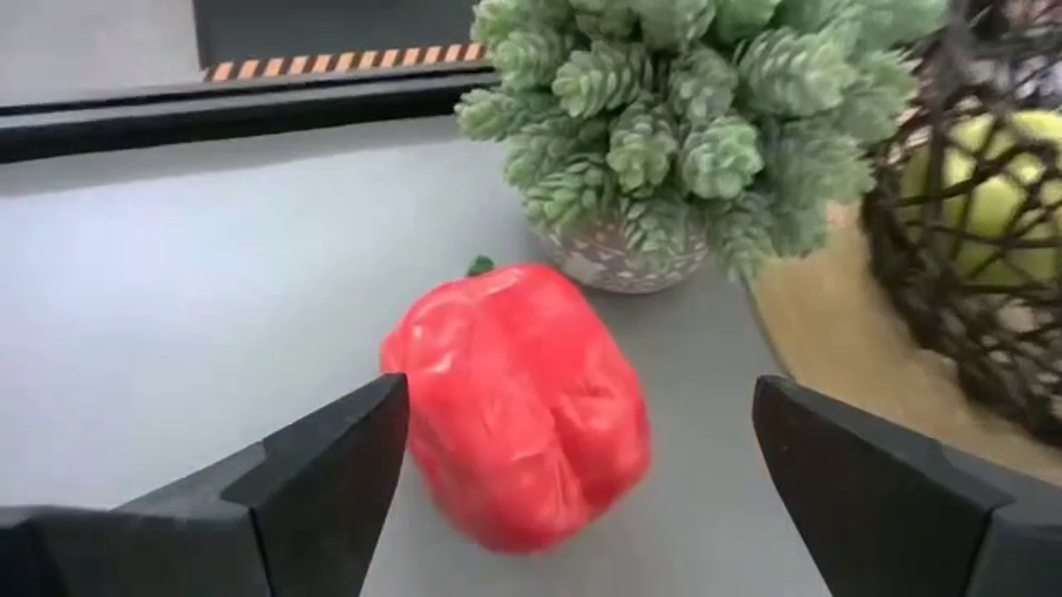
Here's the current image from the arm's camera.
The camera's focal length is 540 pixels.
Edge to edge, how wide is the red pepper? If it isn't there, say 'can't see it'.
0.065 m
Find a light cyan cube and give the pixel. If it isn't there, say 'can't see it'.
can't see it
